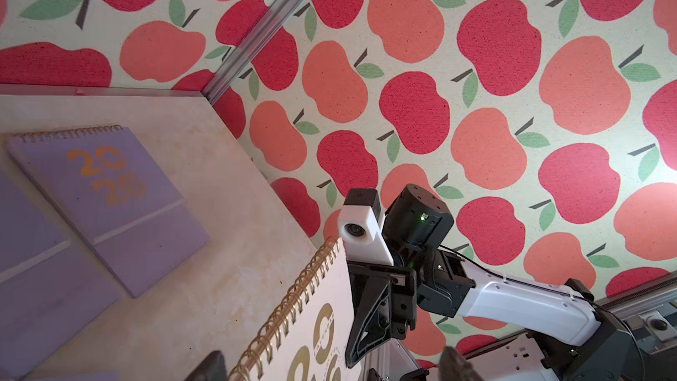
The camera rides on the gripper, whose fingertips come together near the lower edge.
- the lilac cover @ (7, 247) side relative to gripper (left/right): Left
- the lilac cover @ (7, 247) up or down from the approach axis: Down
